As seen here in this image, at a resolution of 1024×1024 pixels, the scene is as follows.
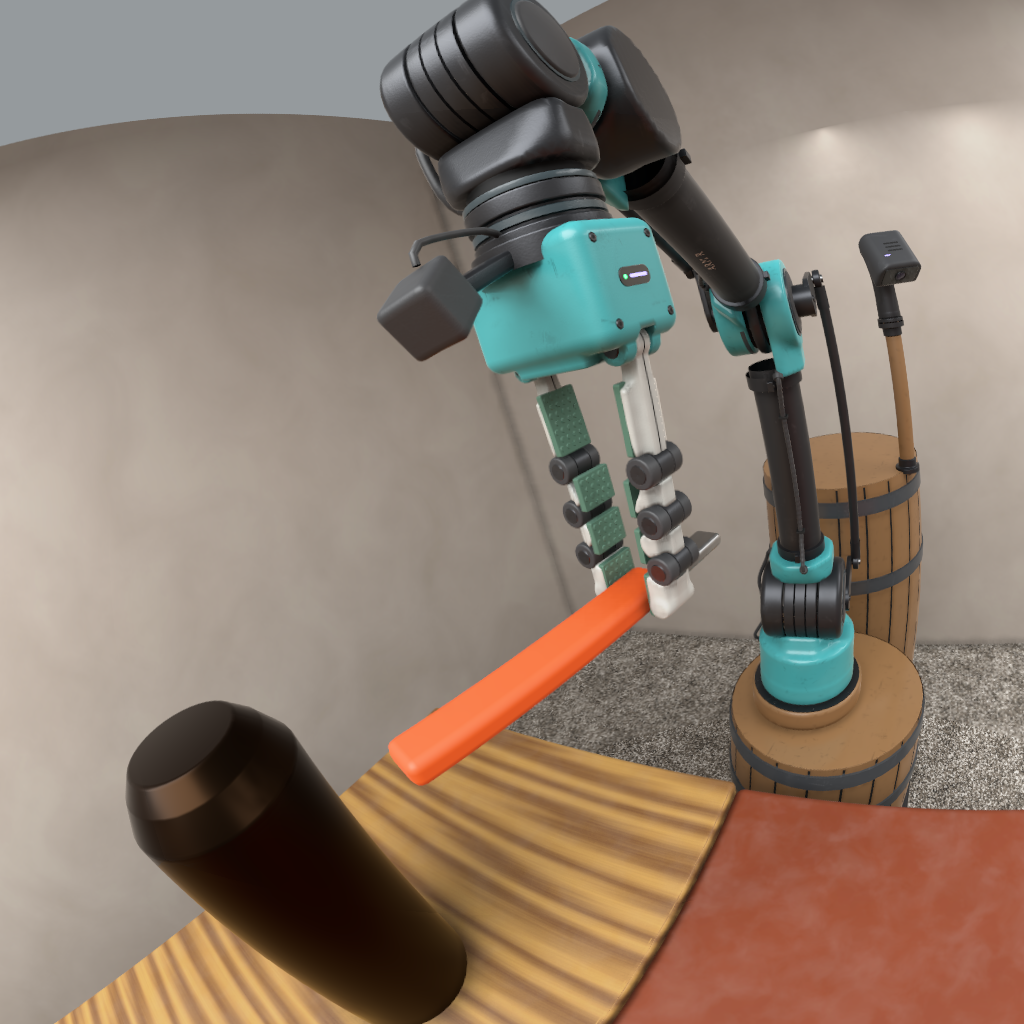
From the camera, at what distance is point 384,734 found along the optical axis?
1.69 metres

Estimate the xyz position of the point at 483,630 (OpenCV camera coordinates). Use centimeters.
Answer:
(-11.9, 49.4, 210.1)

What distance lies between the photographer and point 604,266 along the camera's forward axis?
0.17 meters

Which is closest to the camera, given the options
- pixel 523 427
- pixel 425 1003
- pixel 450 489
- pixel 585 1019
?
pixel 585 1019

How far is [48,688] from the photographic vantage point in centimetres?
87.1

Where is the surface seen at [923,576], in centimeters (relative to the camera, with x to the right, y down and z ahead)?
(149.2, 23.4, 143.7)

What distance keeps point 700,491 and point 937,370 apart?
99.7cm

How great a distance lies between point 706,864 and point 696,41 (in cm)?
210.3

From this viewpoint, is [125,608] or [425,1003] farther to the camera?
[125,608]

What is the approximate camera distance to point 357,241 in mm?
1667

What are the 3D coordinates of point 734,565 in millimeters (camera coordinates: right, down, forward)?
(891, 214, 1920)

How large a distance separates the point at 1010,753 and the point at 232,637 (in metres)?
2.40

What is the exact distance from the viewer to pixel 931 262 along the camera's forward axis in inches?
40.99

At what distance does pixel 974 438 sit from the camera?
116.2 cm

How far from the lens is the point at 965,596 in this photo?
4.414ft

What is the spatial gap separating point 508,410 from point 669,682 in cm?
136.1

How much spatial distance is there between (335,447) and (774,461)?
1.37 m

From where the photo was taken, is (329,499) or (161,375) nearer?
(161,375)

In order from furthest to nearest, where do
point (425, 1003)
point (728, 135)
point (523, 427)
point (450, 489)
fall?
point (523, 427) > point (450, 489) > point (728, 135) > point (425, 1003)

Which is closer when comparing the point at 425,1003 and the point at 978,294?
the point at 425,1003

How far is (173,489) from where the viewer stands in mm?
1195

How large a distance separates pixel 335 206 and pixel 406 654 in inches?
65.99

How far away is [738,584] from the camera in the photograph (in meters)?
1.94
